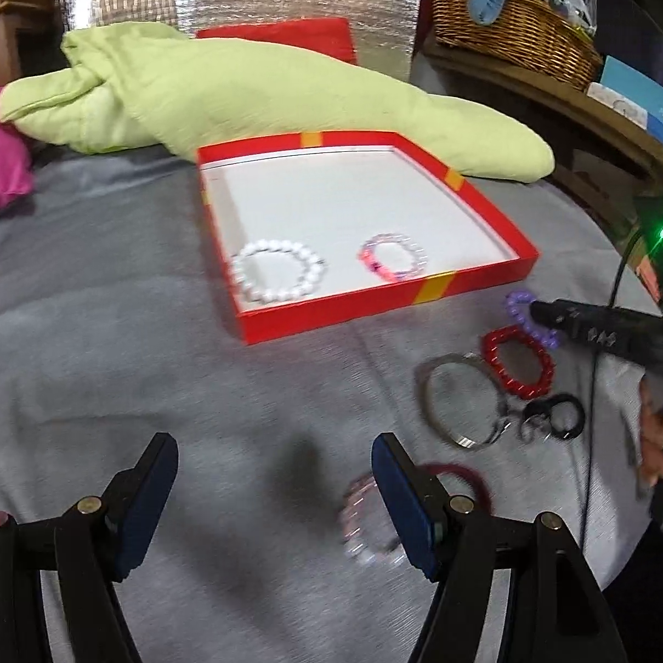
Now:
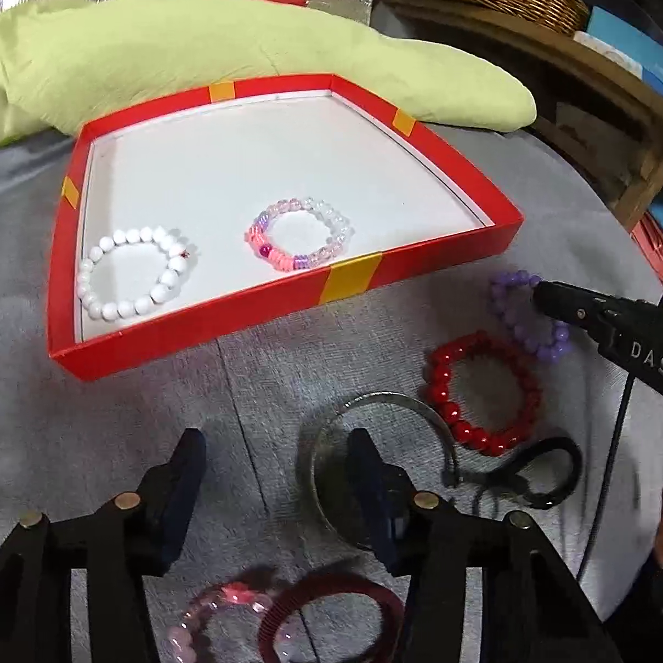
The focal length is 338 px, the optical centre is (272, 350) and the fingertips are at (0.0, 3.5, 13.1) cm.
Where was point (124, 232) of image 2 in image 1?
[266, 241]
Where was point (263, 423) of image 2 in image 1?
[391, 369]
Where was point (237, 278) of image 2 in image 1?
[357, 281]
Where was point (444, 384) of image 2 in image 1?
[492, 356]
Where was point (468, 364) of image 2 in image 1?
[506, 345]
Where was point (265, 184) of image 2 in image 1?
[363, 220]
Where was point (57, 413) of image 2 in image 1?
[234, 362]
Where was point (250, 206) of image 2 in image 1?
[354, 235]
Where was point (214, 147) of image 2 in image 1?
[315, 186]
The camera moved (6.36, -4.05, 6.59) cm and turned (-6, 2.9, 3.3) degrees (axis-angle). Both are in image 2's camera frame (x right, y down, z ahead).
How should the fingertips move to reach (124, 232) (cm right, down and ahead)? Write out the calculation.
Match in image 1: (266, 241)
Lens distortion: too large to triangulate
Depth by eye ≈ 17.4 cm
Right of the camera ≈ -8.6 cm
Down from the camera ≈ -6.9 cm
Offset = (right, down, depth) - fingertips = (-8.6, -6.9, 17.4) - (0.0, 3.5, 13.1) = (-8.6, -10.4, 4.3) cm
Between the fingers? no
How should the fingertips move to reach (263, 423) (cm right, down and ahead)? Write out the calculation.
Match in image 1: (391, 369)
Lens distortion: small
Corrected for the turn = (391, 369) rotated by (6, -2.9, -3.3) degrees = (372, 327)
Disparity in x = 372 - 263 = 109 px
Pixels from centre = 372 - 272 = 100 px
Depth = (focal length · move right - pixels from centre · move ahead) / disparity = (338 · 6.36 - 100 · 6.59) / 109 = (2149.68 - 659) / 109 = 1490.68 / 109 = 13.7 cm
Right of the camera = (x - centre x) · depth / focal length = (263 - 272) · 13.7 / 338 = -0.4 cm
Down from the camera = (y - centre y) · depth / focal length = (423 - 350) · 13.7 / 338 = 3.0 cm
Offset = (right, down, depth) - fingertips = (-0.4, 3.0, 13.7) - (0.0, 3.5, 13.1) = (-0.4, -0.5, 0.6) cm
Between the fingers? maybe
